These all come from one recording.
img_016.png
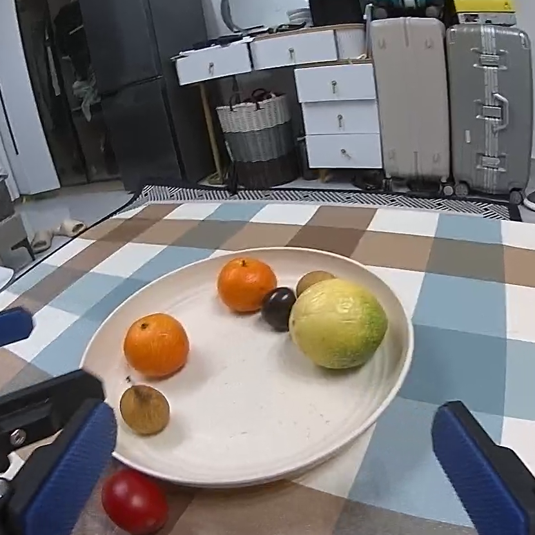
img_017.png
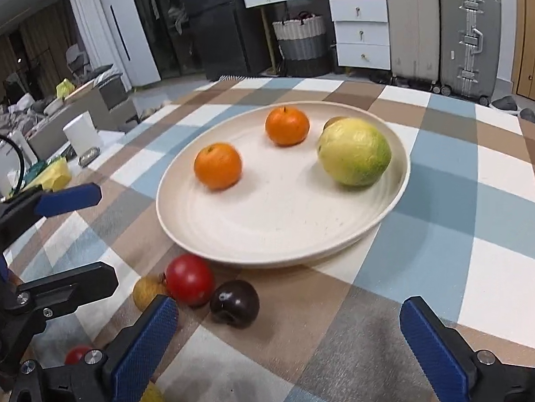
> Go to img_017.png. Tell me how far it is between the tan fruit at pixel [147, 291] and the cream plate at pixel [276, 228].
4.2in.
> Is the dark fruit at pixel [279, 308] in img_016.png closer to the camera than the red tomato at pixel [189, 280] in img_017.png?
No.
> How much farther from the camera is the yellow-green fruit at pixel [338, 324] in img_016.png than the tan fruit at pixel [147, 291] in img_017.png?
2.4in.
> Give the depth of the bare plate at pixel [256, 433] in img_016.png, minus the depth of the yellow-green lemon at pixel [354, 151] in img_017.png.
1.2in.
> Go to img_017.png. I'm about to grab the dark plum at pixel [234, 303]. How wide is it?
1.1in.
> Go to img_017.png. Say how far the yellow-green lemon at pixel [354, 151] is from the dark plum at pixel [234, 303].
5.1in.
